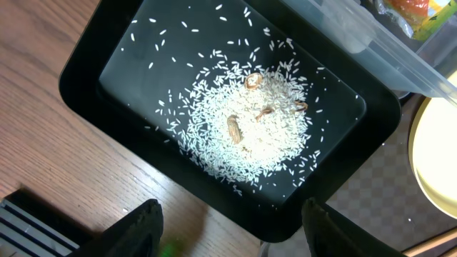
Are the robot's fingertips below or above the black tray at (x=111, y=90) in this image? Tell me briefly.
The robot's fingertips appear below the black tray at (x=111, y=90) in the image.
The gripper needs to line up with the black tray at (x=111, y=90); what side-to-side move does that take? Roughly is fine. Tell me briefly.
My estimate is 13cm left.
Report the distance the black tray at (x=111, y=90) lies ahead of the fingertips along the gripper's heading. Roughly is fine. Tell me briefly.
Roughly 17cm ahead of the tips.
